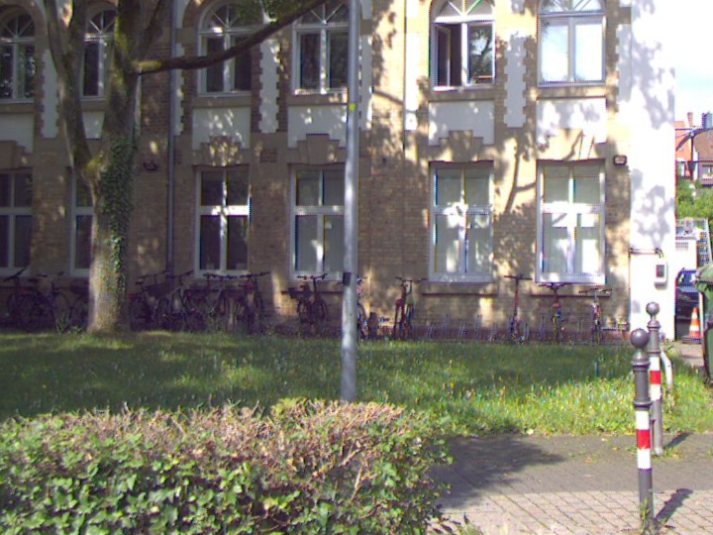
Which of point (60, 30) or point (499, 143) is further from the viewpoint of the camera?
point (60, 30)

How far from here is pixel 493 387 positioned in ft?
29.2

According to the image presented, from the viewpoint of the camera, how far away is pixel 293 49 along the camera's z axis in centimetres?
2006

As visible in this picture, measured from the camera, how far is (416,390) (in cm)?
839

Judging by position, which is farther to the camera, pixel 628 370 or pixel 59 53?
pixel 59 53

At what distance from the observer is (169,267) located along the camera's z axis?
20696mm

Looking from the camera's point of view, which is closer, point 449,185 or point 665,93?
point 665,93

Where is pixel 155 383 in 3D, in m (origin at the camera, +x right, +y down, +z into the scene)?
(-1.78, 0.99, 8.78)

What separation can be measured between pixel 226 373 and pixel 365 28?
38.5 feet

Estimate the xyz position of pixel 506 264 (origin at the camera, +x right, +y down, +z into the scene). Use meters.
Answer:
(2.94, -0.07, 18.99)

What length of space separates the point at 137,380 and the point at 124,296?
19.7 feet

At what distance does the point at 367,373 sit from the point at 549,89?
10.8 m

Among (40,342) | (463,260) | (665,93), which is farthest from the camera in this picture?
(463,260)

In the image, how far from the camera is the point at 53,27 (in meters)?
21.4

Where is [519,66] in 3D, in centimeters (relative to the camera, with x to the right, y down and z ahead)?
(320, -377, 1890)

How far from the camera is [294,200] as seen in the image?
20099 millimetres

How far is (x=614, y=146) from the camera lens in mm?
18490

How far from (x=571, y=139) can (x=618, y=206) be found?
1511 mm

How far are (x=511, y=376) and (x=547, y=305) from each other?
9.25 m

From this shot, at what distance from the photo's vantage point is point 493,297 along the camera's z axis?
19.1 m

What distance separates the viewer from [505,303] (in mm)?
19016

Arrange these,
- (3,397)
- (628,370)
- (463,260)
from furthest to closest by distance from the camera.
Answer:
(463,260), (628,370), (3,397)

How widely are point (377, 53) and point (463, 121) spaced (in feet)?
7.32
